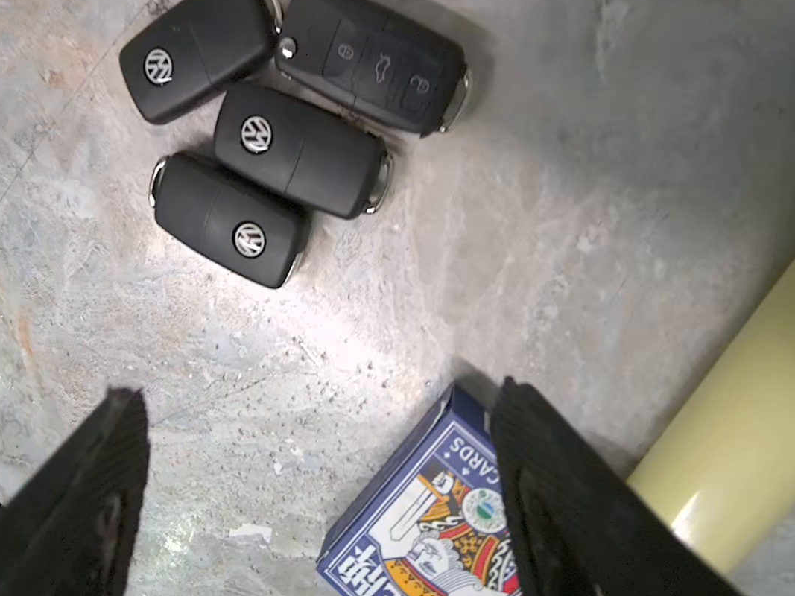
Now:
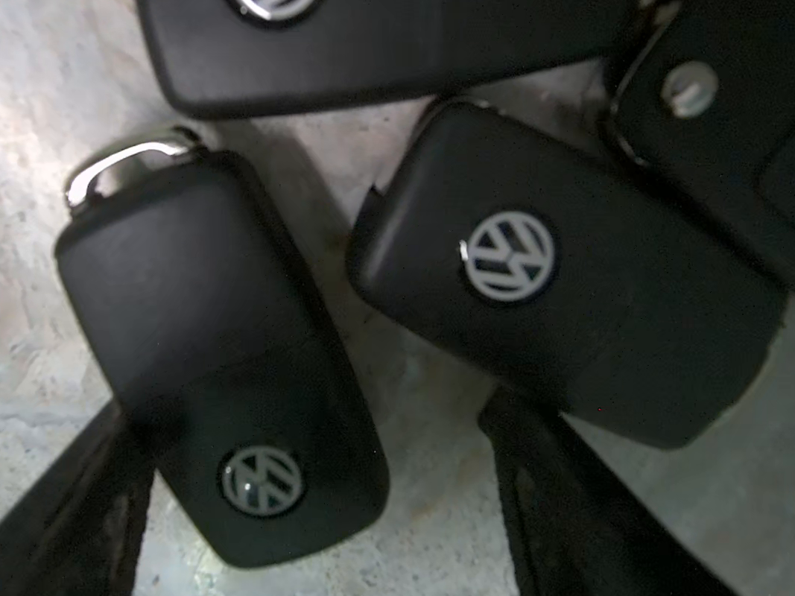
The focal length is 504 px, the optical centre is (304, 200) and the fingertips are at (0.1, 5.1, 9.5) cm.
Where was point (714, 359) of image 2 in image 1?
[346, 151]
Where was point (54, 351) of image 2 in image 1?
[152, 244]
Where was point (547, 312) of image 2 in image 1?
[276, 150]
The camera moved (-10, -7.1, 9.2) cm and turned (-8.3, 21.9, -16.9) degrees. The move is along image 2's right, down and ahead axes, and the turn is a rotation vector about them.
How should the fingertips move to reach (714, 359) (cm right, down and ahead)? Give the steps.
Same point in image 1: (346, 151)
Lens distortion: small
Corrected for the turn = (346, 151) rotated by (8.3, -21.9, 16.9) degrees = (175, 58)
Shift in x = 175 - 714 = -539 px
Pixels from centre = 175 - 304 = -129 px
Depth = (focal length · move right - pixels from centre · move ahead) / shift = (504 · (-10) - (-129) · 9.2) / (-539) = (-5040 - (-1186.8)) / (-539) = -3853.2 / (-539) = 7.1 cm
Right of the camera ≈ 5.8 cm
Down from the camera ≈ 2.1 cm
From the fingertips = (right, down, depth) - fingertips = (5.8, 2.1, 7.1) - (0.1, 5.1, 9.5) = (5.7, -3.0, -2.4) cm
Would the fingertips close on that exact spot? no
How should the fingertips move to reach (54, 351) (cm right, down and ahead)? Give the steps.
Same point in image 1: (152, 244)
Lens distortion: small
Corrected for the turn = (152, 244) rotated by (8.3, -21.9, 16.9) degrees = (-95, 83)
Shift in y = 83 - 351 = -268 px
Pixels from centre = 83 - 200 = -117 px
Depth = (focal length · move down - pixels from centre · move ahead) / shift = (504 · (-7.1) - (-117) · 9.2) / (-268) = (-3578.4 - (-1076.4)) / (-268) = -2502 / (-268) = 9.3 cm
Right of the camera ≈ -4.6 cm
Down from the camera ≈ 2.6 cm
From the fingertips = (right, down, depth) - fingertips = (-4.6, 2.6, 9.3) - (0.1, 5.1, 9.5) = (-4.7, -2.5, -0.2) cm
Would the fingertips close on that exact spot? no
